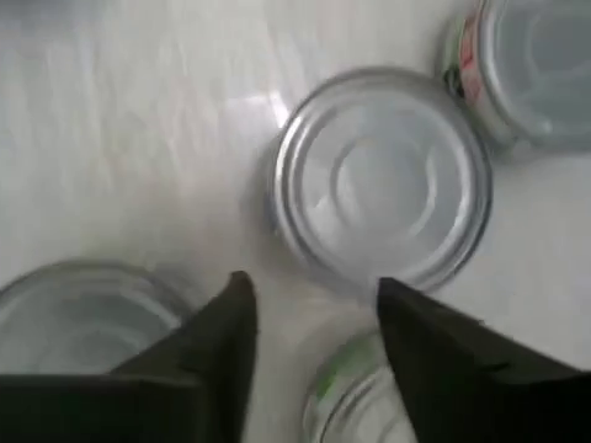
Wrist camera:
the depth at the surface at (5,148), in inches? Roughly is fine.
6
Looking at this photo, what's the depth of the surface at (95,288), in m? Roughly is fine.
0.13
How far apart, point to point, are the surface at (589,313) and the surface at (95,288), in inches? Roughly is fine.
9
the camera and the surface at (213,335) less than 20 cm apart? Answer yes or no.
yes
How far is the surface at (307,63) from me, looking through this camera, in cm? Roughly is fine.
17
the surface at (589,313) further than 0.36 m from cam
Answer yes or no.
no
